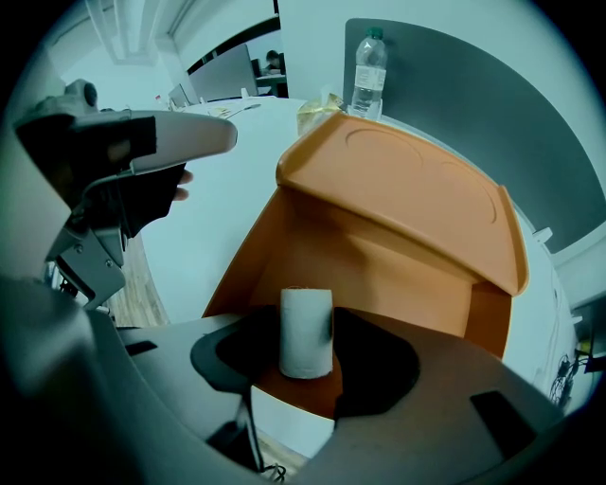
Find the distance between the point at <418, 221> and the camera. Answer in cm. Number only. 8.6
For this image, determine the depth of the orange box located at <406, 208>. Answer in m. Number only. 0.091
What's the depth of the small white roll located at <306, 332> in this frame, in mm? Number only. 90
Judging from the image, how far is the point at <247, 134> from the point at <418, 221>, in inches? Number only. 15.6
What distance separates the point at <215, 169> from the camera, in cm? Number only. 24.6
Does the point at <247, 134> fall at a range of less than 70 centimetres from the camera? yes
